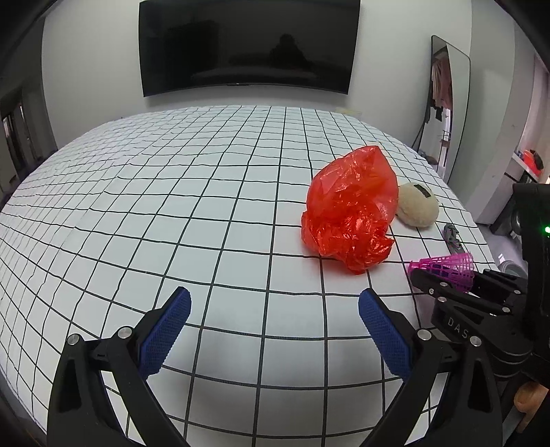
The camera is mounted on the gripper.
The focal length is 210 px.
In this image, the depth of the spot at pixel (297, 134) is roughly 16.0 in.
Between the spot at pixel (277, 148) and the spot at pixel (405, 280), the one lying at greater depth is the spot at pixel (277, 148).
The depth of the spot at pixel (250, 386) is 4.4 in.
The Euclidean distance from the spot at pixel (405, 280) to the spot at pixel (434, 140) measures 130.0 in.
